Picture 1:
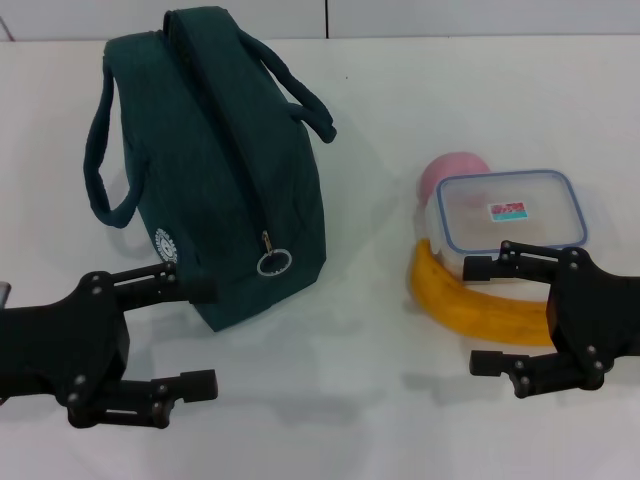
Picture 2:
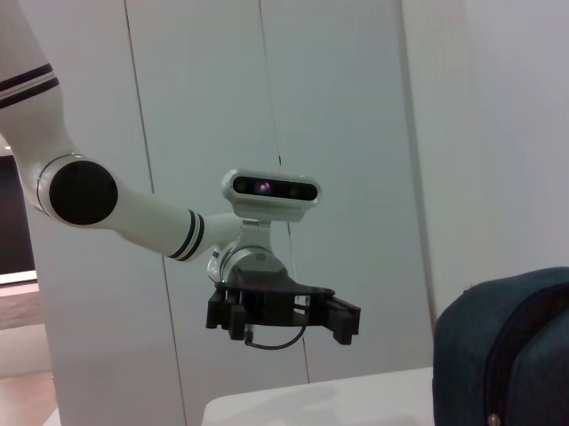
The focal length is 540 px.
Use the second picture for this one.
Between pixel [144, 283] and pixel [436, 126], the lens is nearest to pixel [436, 126].
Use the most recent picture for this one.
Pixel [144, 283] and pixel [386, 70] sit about 92 centimetres from each other.
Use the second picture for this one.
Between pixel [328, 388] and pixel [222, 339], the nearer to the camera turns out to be pixel [328, 388].
